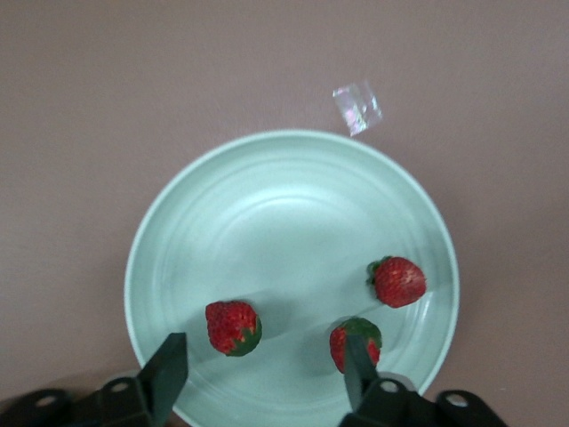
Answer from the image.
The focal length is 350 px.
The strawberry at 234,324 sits 20.5 cm from the camera.
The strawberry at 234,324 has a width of 3.2 cm.
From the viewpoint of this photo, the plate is 22.3 cm away.
